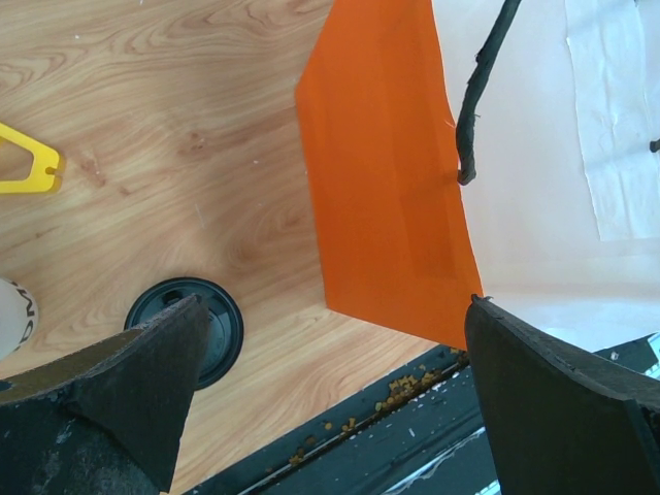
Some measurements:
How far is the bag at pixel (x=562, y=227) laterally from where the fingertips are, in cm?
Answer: right: 11.5 cm
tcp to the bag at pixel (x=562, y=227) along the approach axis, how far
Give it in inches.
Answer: about 2.9 in
